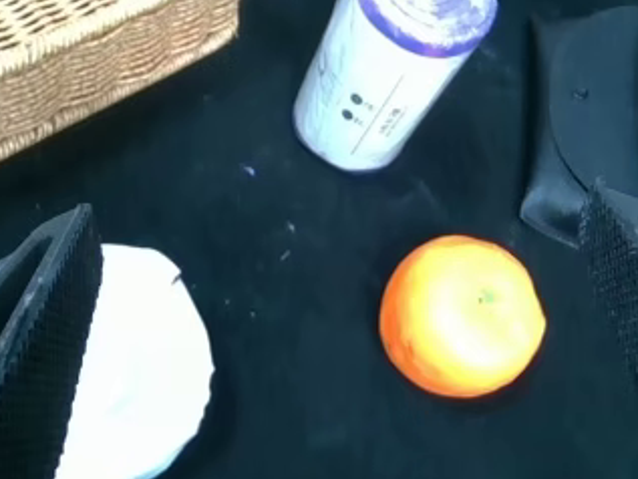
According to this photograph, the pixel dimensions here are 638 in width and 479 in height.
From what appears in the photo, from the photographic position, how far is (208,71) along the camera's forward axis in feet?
1.166

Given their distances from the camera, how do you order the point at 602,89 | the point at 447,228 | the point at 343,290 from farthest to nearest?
the point at 602,89 → the point at 447,228 → the point at 343,290

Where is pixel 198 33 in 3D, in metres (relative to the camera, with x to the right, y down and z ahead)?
(-0.063, -0.108, 0.336)

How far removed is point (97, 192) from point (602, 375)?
0.277 metres

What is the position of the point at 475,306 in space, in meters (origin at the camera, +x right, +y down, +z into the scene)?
(0.069, 0.030, 0.289)

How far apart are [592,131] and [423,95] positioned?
0.469ft

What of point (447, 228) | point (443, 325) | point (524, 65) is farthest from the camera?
point (524, 65)

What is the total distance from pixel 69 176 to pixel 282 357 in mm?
135

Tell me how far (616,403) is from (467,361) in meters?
0.113

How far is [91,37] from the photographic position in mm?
277

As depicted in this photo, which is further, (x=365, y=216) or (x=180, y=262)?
(x=365, y=216)

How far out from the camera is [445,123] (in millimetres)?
391

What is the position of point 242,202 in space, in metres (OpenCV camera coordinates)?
(-0.039, -0.019, 0.331)

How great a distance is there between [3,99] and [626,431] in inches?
13.39

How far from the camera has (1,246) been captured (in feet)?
0.939

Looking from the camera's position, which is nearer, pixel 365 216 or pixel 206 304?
pixel 206 304

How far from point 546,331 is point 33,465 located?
308mm

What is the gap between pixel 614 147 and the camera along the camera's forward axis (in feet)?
1.257

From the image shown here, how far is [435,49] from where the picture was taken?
0.874 feet

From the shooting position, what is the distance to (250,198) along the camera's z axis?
333 millimetres

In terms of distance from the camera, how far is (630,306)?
111 mm

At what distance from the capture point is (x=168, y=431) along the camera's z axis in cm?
25.1

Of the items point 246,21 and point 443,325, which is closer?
point 443,325
